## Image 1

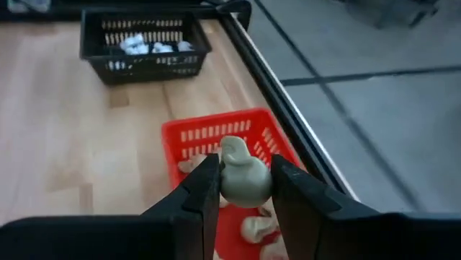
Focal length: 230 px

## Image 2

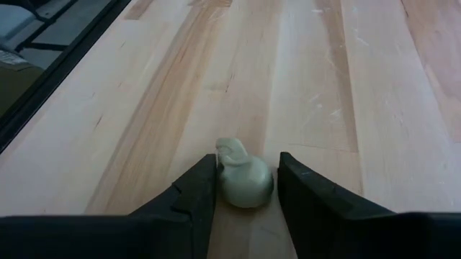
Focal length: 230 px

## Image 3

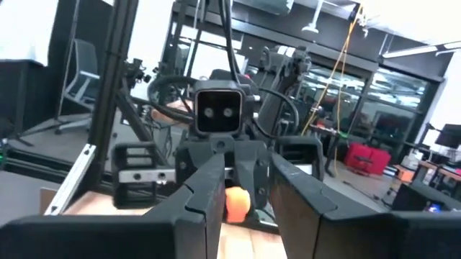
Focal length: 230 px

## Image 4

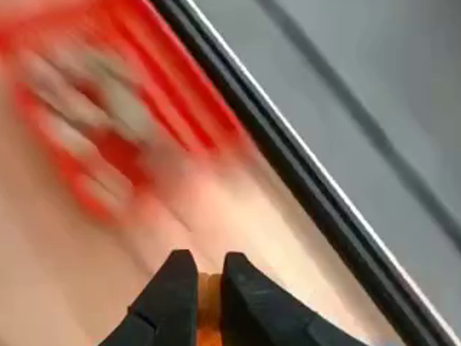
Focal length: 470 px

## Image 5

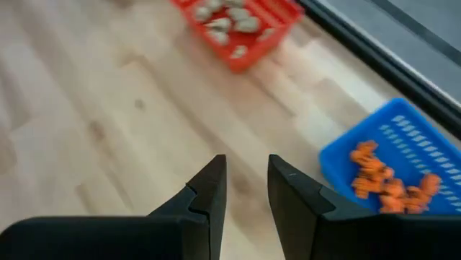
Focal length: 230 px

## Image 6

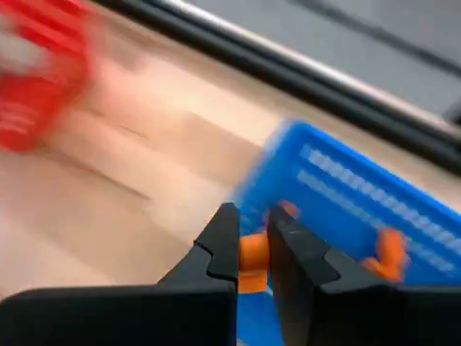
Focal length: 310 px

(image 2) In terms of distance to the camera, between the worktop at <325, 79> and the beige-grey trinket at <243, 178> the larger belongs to the worktop.
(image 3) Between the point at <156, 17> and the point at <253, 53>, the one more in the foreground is the point at <156, 17>.
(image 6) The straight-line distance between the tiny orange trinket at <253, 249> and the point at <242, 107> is 17.6 cm.
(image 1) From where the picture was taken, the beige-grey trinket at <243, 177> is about 10.0 cm away.
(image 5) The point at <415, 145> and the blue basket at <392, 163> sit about 3.1 cm from each other.
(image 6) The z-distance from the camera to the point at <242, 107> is 25.3 cm.
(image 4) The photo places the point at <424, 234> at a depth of 157.6 cm.
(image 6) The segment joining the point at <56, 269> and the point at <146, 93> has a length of 14.4 cm.
